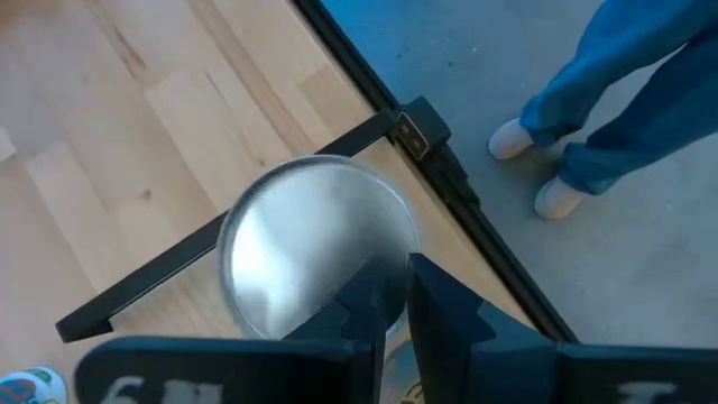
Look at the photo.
Prompt: In this picture, the can @ column 309, row 253 is left of the gripper or right?
Response: left

Prompt: how far do the fingers have to go forward to get to the can @ column 309, row 253
No need to be exact. Write numbers in words.
Response: one centimetre

